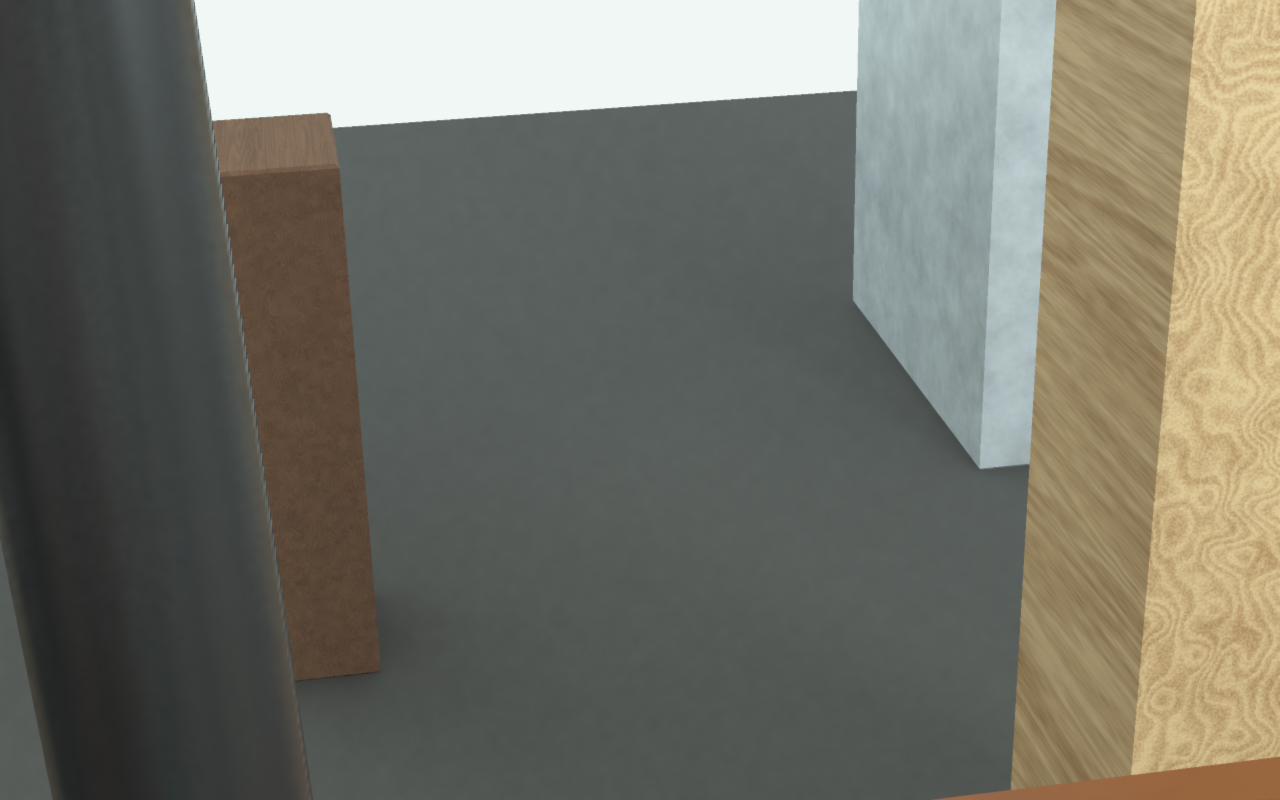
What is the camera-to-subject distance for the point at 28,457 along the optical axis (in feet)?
1.190

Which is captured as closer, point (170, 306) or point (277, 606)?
point (170, 306)

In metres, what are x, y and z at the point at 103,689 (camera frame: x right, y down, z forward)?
(-0.095, 0.051, 0.377)

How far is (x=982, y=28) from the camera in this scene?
107.55 inches

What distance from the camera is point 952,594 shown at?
8.539ft

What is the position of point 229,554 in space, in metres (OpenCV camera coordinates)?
(-0.073, 0.027, 0.377)

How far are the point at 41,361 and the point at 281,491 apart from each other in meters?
2.019

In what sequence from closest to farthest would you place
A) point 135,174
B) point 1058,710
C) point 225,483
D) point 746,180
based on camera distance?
point 135,174 < point 225,483 < point 1058,710 < point 746,180

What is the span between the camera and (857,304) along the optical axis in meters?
3.471

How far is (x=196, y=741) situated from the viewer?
1.256 ft

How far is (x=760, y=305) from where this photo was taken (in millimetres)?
3495

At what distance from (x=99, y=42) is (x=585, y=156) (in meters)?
3.943

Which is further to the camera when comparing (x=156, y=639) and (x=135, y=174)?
(x=156, y=639)

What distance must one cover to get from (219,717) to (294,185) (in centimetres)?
187.3

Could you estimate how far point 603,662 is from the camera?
247.4 cm

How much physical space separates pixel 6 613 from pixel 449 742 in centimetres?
64.4

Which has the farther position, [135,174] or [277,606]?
[277,606]

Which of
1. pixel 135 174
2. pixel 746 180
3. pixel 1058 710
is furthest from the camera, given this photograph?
pixel 746 180

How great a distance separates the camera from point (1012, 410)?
2.885 m

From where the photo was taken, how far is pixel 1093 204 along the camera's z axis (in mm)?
1547

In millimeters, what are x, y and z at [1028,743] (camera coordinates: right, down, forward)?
(329, 291, 1806)

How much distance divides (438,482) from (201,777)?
100.03 inches

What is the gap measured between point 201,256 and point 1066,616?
1.399m
